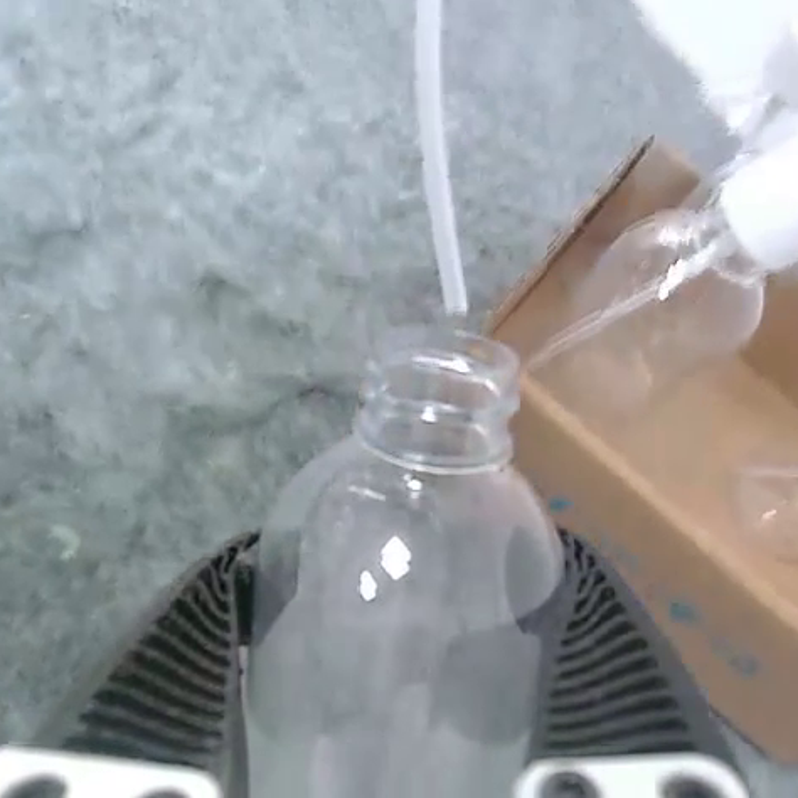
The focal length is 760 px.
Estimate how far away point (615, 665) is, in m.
0.093
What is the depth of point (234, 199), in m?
0.246
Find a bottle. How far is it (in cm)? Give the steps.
Pixel: (409, 566)
Endpoints: (259, 555), (559, 583)
Size in the image = √((559 - 259)² + (583 - 555)²) = 301 px
Actual size ≈ 4.4 cm
Distance from the camera = focal length × actual size / size in the image = 760 × 4.4 / 301 = 11.1 cm
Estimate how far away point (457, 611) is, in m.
0.101
